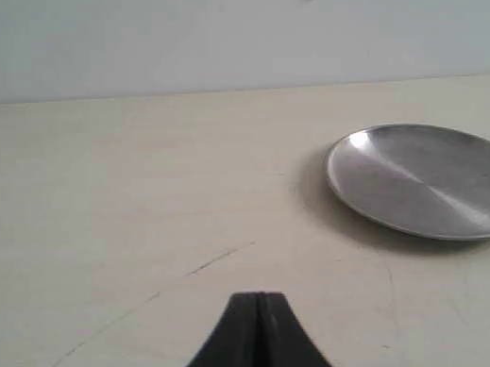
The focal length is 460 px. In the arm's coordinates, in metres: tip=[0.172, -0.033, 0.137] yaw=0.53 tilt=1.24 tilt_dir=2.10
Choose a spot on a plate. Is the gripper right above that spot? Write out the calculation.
Plate: at (432, 179)
Spot straight below the gripper: below the picture
Offset right in the picture ≈ 0.172 m
Offset up in the picture ≈ 0.304 m
Picture right, in the arm's axes = (cos(yaw), sin(yaw)) = (cos(0.53), sin(0.53)) = (0.863, 0.506)
Picture up, in the arm's axes = (-sin(yaw), cos(yaw)) = (-0.506, 0.863)
Move = offset right · picture right + offset up · picture up = 0.172 · (0.863, 0.506) + 0.304 · (-0.506, 0.863) = (-0.005, 0.349) m
Target = tip + move = (0.172, -0.033) + (-0.005, 0.349) = (0.167, 0.316) m
Distance to move = √((-0.005)² + 0.349²) = 0.349 m
Lined up (within 0.02 m)? 0.349 ≥ 0.02, so no
